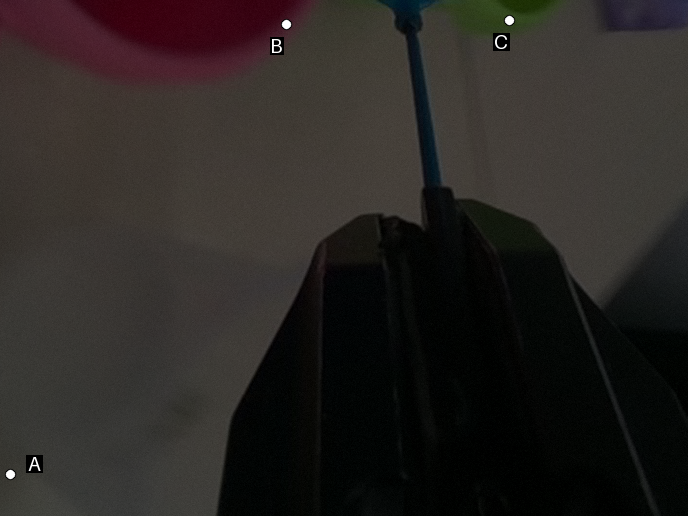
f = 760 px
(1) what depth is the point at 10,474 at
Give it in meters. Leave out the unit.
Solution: 0.257
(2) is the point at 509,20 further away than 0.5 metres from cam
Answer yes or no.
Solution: no
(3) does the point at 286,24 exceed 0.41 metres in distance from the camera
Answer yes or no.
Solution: no
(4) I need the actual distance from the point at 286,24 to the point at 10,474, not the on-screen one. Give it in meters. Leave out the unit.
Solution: 0.172
